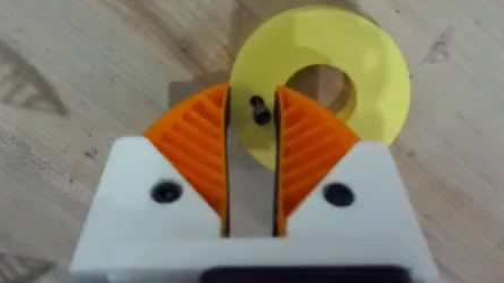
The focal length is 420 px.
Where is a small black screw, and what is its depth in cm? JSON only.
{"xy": [258, 107], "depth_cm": 19.2}
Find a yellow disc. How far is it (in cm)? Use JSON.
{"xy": [373, 70], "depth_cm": 19.3}
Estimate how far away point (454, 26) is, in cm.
21.3
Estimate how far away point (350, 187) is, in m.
0.138
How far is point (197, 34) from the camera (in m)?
0.214
